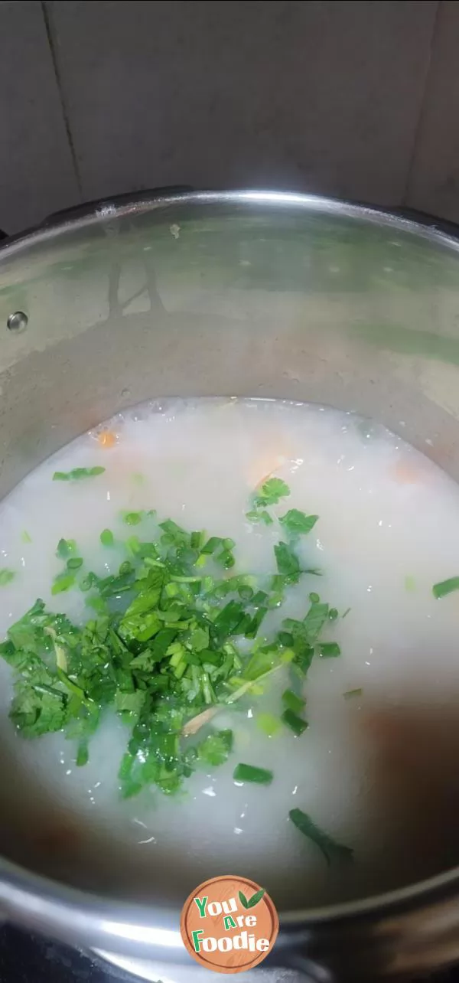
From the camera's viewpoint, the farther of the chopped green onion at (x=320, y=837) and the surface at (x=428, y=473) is the surface at (x=428, y=473).
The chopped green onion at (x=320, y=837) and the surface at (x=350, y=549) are 13.7 cm apart.
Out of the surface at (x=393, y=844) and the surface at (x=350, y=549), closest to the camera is the surface at (x=393, y=844).
